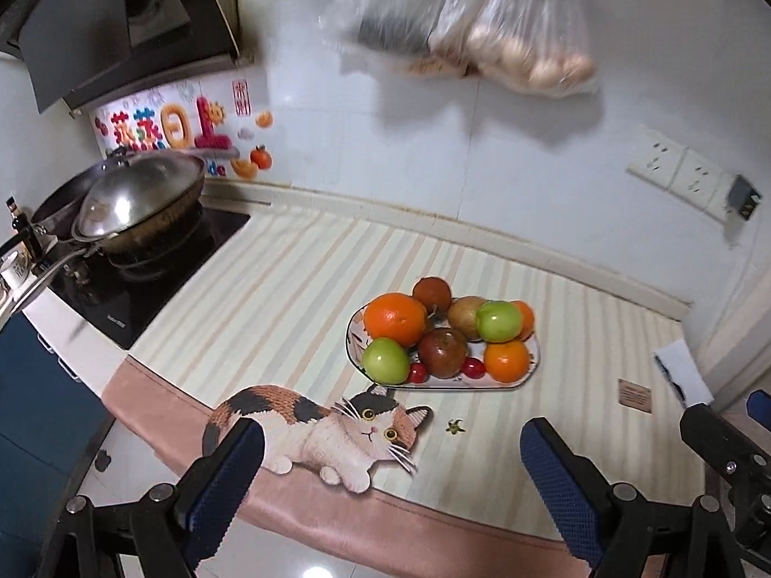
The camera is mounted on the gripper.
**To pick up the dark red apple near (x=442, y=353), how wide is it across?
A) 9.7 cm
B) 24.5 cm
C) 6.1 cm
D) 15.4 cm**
C)

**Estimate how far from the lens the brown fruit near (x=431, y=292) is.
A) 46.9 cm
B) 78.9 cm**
A)

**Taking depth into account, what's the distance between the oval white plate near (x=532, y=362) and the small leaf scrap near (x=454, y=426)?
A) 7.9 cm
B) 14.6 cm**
B)

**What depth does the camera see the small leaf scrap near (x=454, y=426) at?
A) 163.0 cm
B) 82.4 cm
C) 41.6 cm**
C)

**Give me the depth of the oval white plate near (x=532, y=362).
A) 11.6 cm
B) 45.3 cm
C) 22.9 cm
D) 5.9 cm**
B)

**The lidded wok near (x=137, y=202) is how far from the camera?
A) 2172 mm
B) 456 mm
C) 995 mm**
B)

